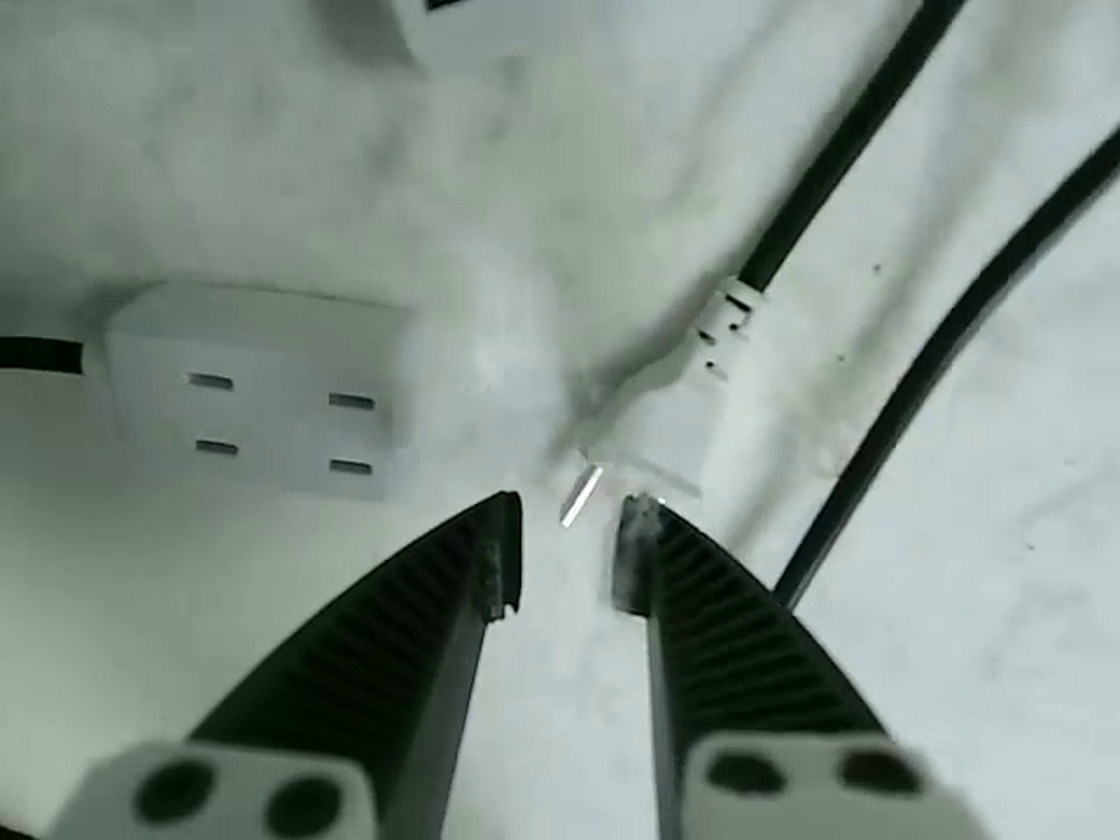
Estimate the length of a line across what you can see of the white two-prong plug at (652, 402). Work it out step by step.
Physical span ≈ 2.0 cm
Edges: (616, 391), (718, 424)
Span in the image = √((718 - 616)² + (424 - 391)²) = 107 px
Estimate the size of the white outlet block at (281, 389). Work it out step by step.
Physical span ≈ 4.8 cm
Edges: (109, 367), (402, 406)
Span in the image = √((402 - 109)² + (406 - 367)²) = 296 px
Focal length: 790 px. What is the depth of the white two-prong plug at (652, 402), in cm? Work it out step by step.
Depth = focal length · physical span / span in the image = 790 · 2.0 / 107 = 14.8 cm
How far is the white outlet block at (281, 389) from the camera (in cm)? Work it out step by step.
Depth = focal length · physical span / span in the image = 790 · 4.8 / 296 = 12.8 cm
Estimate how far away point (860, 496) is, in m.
0.15
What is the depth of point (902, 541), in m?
0.16
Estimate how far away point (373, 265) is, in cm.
14.0
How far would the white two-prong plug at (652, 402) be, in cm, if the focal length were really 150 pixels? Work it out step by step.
Depth = focal length · physical span / span in the image = 150 · 2.0 / 107 = 2.8 cm
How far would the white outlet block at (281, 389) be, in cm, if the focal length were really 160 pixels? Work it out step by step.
Depth = focal length · physical span / span in the image = 160 · 4.8 / 296 = 2.6 cm
